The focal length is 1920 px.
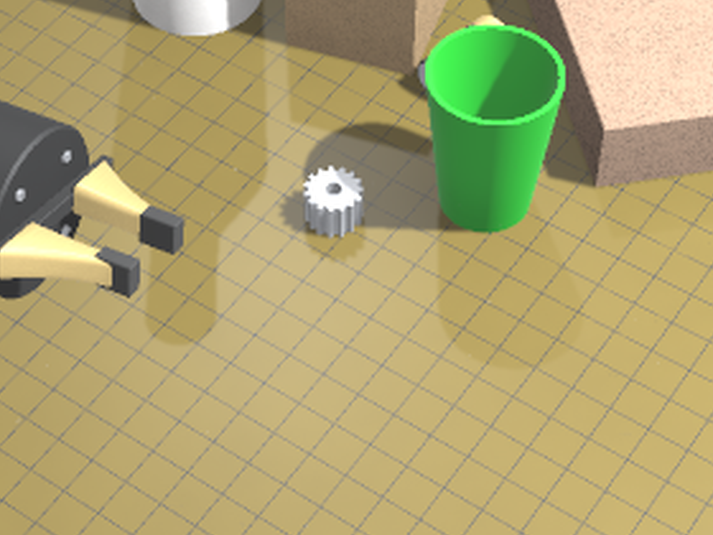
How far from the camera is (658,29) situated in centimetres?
102.7

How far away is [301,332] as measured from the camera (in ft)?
3.147

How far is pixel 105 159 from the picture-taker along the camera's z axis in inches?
31.81

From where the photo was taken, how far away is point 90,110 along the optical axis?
1051mm

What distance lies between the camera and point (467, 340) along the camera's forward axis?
0.957 meters

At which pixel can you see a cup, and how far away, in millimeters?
(490, 151), 938 millimeters
